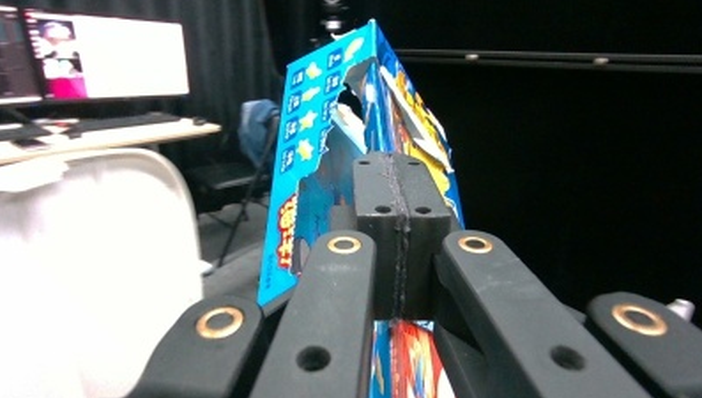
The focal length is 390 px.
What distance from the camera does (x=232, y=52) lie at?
2385 millimetres

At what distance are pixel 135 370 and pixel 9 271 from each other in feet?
0.286

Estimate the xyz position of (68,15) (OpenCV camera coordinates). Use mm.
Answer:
(-1160, -755, 1584)

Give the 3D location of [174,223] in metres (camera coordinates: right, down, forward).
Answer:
(-0.099, 0.014, 0.218)

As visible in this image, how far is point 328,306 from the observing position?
0.061 meters

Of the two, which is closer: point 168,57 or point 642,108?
point 642,108

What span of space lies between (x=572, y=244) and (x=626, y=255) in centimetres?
14.0

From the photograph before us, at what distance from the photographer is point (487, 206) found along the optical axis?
51.38 inches

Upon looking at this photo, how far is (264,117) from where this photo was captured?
2.100m

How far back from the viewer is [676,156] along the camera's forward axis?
93.9 centimetres

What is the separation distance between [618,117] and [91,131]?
1837 millimetres

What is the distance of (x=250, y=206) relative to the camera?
2740mm

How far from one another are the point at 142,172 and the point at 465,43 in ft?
3.922

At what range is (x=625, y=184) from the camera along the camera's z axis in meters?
1.023

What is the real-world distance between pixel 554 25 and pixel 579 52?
100 millimetres

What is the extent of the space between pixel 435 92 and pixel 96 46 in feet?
4.855

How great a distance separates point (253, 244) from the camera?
224.9 cm

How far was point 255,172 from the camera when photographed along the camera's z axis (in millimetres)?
2174

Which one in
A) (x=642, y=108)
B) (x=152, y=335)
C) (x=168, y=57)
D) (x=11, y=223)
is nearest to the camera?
(x=11, y=223)

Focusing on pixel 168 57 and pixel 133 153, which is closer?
pixel 133 153

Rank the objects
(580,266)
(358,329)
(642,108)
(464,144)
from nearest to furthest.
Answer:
(358,329), (642,108), (580,266), (464,144)

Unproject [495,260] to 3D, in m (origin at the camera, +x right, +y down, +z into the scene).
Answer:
(0.028, 0.012, 0.073)

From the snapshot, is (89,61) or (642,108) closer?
(642,108)
